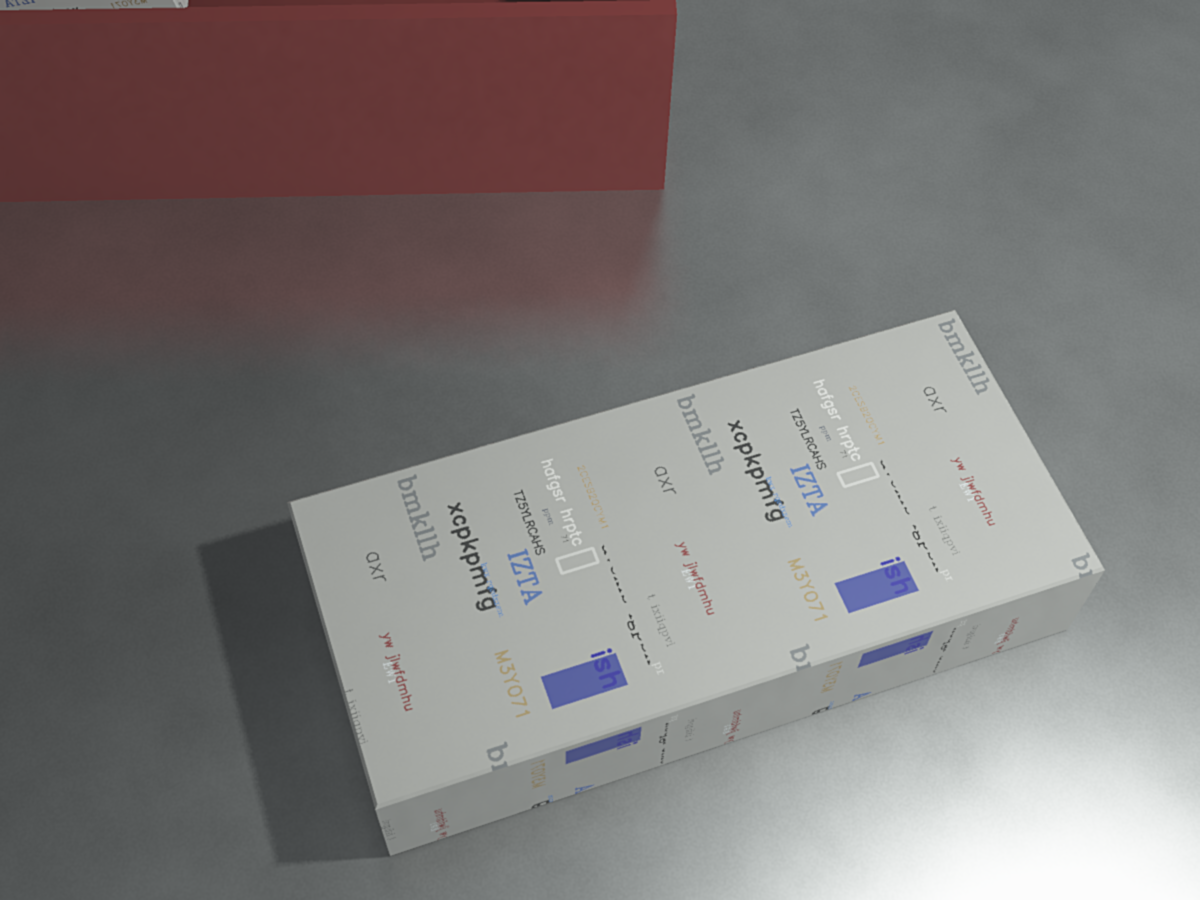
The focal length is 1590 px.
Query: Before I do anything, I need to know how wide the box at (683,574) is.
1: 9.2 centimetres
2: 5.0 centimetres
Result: 1
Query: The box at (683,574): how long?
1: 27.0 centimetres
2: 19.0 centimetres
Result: 2
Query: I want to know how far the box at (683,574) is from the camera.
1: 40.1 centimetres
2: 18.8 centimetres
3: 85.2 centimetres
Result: 1
